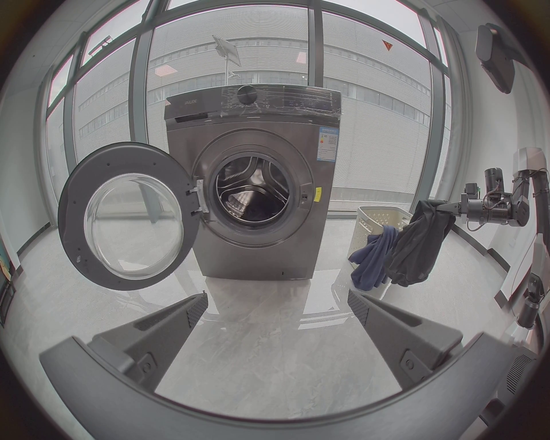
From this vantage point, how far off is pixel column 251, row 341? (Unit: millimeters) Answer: About 475mm from the camera.
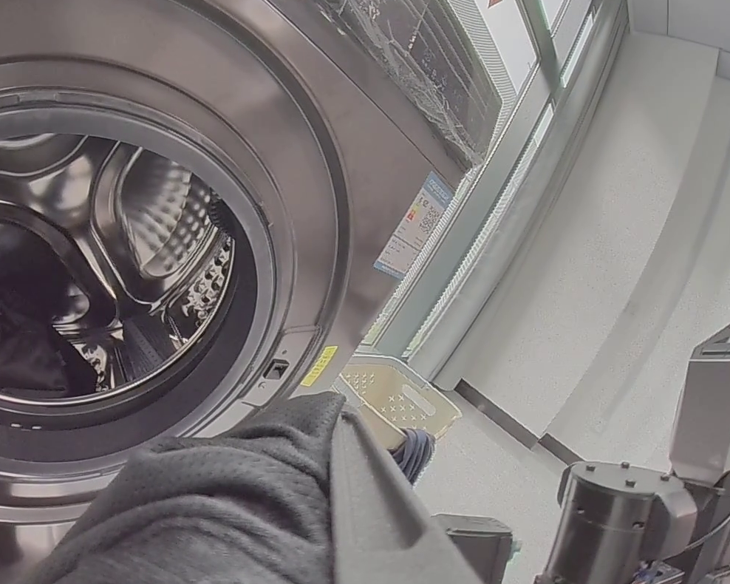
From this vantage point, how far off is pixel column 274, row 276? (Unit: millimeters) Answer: About 305mm from the camera.
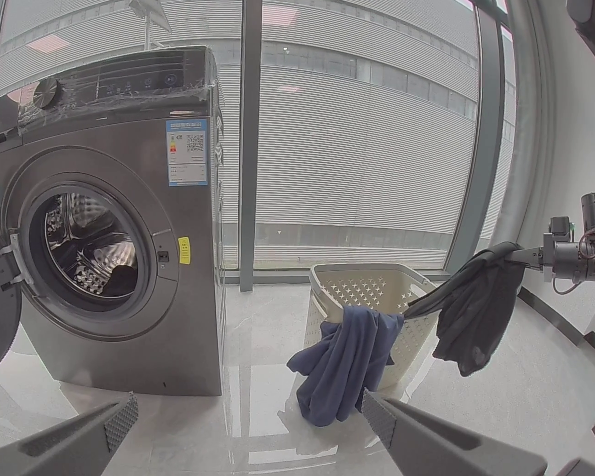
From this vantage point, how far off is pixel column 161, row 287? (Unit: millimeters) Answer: About 427mm from the camera.
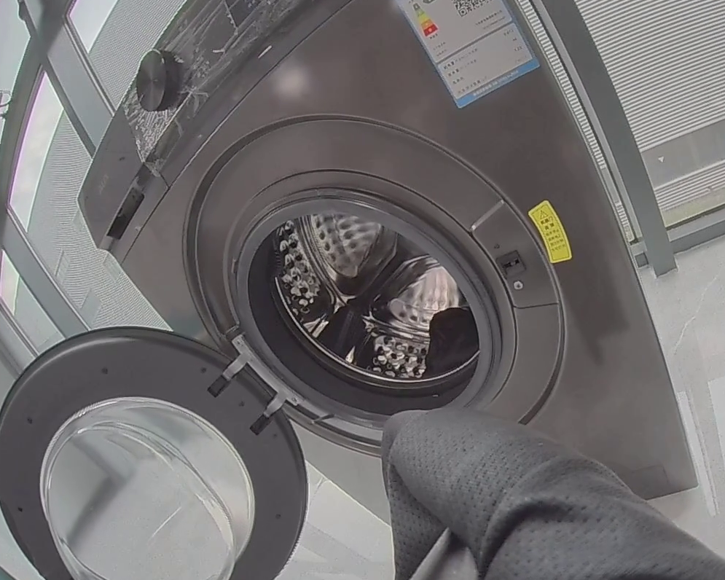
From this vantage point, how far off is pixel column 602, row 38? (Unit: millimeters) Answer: About 718mm from the camera.
